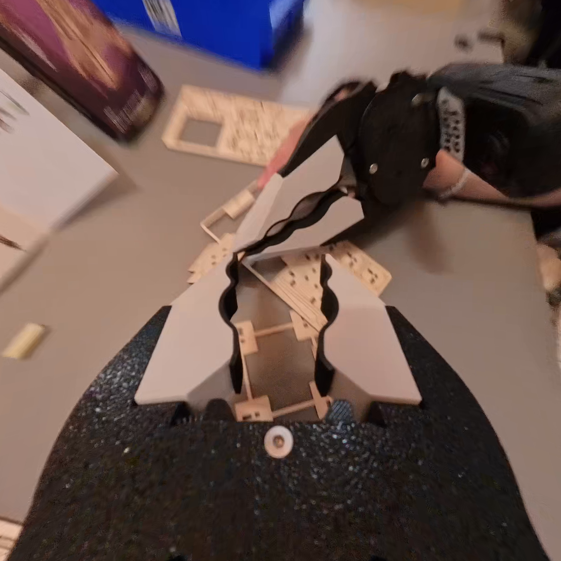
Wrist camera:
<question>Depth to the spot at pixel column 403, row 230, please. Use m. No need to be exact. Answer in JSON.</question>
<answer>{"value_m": 0.25}</answer>
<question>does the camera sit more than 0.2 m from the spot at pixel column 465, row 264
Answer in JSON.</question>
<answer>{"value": true}</answer>
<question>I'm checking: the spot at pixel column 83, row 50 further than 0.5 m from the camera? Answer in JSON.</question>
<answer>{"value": false}</answer>
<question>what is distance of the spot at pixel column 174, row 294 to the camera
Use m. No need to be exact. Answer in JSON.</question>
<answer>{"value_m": 0.20}</answer>
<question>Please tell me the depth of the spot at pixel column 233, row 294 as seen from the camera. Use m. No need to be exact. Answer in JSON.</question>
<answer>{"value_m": 0.10}</answer>
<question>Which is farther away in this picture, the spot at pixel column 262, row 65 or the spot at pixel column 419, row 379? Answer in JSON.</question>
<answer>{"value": "spot at pixel column 262, row 65"}</answer>
